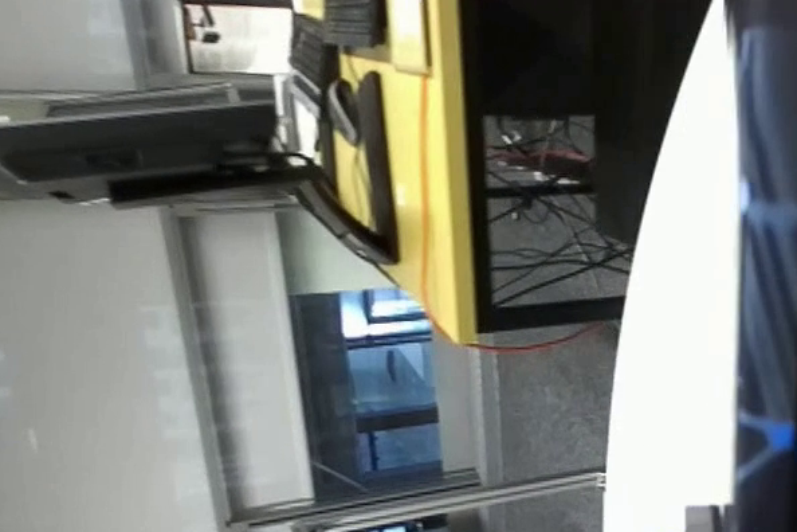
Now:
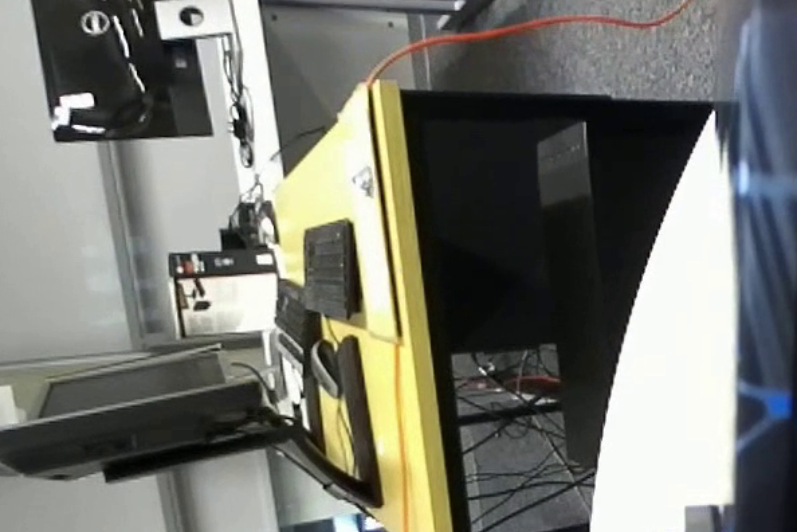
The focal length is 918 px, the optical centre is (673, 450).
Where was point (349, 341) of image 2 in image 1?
[371, 78]
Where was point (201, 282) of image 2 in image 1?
[211, 10]
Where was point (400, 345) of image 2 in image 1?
[429, 77]
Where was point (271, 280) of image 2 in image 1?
[286, 15]
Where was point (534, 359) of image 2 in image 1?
[562, 133]
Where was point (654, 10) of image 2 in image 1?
out of view
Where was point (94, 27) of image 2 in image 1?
out of view
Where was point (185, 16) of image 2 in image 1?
out of view
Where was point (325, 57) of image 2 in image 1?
out of view
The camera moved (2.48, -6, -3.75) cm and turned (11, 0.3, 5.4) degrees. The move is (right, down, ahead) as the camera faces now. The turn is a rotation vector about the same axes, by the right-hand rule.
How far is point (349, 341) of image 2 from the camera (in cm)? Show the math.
In image 1: (371, 78)
Lens distortion: small
Corrected for the turn = (371, 78) rotated by (-11, -0.3, -5.4) degrees = (358, 298)
Parallax in y = 298 - 341 = -43 px
Pixels from centre = 298 - 450 = -152 px
Depth = (focal length * move down - pixels from centre * move ahead) / parallax = (918 * (-6) - (-152) * (-3.75)) / (-43) = (-5508 - 570) / (-43) = -6078 / (-43) = 141.3 cm
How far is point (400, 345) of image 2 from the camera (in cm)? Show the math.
In image 1: (429, 77)
Lens distortion: small
Corrected for the turn = (429, 77) rotated by (-11, -0.3, -5.4) degrees = (413, 292)
Parallax in y = 292 - 345 = -53 px
Pixels from centre = 292 - 450 = -158 px
Depth = (focal length * move down - pixels from centre * move ahead) / parallax = (918 * (-6) - (-158) * (-3.75)) / (-53) = (-5508 - 592.5) / (-53) = -6100.5 / (-53) = 115.1 cm
